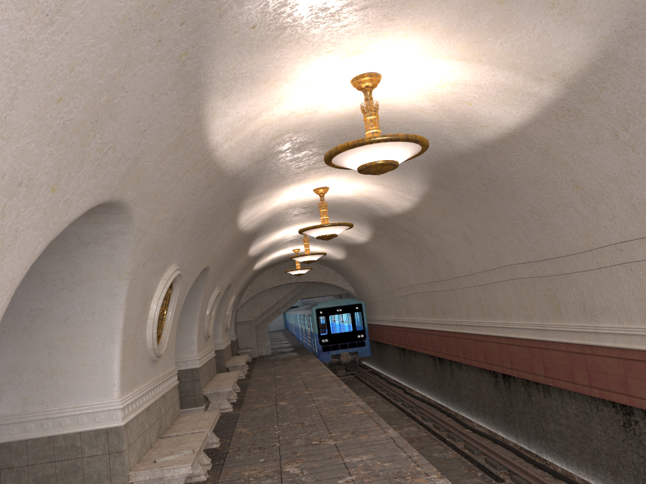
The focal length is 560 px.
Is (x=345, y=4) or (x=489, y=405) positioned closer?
(x=345, y=4)

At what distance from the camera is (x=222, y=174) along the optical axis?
20.8ft

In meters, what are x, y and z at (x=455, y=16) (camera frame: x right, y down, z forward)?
(1.03, -1.75, 4.35)

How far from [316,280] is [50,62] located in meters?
22.1

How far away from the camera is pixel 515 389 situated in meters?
9.88

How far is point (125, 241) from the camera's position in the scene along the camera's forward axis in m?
4.99

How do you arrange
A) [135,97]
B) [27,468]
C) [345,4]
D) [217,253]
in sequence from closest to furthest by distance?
1. [135,97]
2. [345,4]
3. [27,468]
4. [217,253]

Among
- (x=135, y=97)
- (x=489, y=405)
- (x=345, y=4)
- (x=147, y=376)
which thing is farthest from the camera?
(x=489, y=405)

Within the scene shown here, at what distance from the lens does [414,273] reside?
14232 mm

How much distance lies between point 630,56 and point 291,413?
8.17 metres

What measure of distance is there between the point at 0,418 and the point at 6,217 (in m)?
3.50

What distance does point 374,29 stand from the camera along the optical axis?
445cm

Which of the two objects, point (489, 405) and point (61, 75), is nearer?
point (61, 75)

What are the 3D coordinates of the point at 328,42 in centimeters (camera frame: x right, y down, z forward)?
(5, -160, 448)

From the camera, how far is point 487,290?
10.2 m

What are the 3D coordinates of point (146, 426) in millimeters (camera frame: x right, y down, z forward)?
(-2020, 2107, 6388)

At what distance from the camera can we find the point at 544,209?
7.07 metres

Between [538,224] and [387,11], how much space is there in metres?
4.29

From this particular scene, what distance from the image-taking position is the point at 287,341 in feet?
116

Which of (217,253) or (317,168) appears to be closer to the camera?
(317,168)

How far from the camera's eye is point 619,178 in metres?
5.53

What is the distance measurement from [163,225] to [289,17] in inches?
107

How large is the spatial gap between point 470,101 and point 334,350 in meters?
17.6
